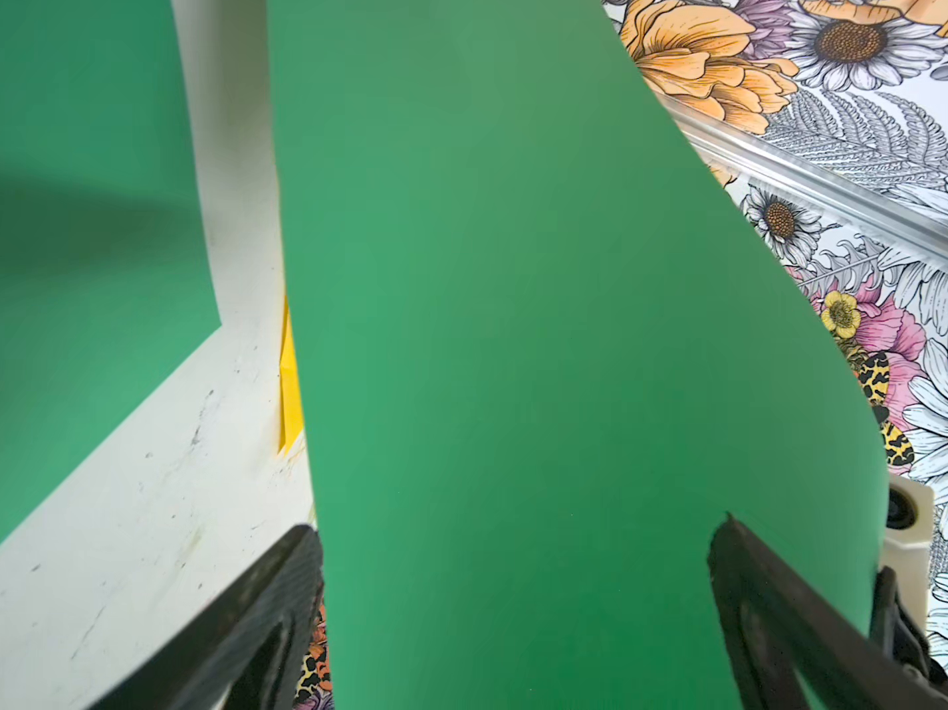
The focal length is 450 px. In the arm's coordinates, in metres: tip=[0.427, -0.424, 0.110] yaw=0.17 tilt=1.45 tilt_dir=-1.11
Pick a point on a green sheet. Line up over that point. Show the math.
Green sheet: pixel (55, 287)
Where the gripper would land: (47, 359)
Gap right in the picture ~ 0.015 m
Gap up in the picture ~ 0.001 m
Picture right, in the arm's axes = (cos(yaw), sin(yaw)) = (cos(0.17), sin(0.17)) = (0.986, 0.169)
Picture up, in the arm's axes = (-sin(yaw), cos(yaw)) = (-0.169, 0.986)
Move = gap right * picture right + gap up * picture up = 0.015 * (0.986, 0.169) + 0.001 * (-0.169, 0.986) = (0.015, 0.004) m
Target = tip + move = (0.427, -0.424) + (0.015, 0.004) = (0.442, -0.420) m
Length of the move = sqrt(0.015**2 + 0.004**2) = 0.016 m
Lined up before the move (within 0.02 m)? 0.016 < 0.02, so yes
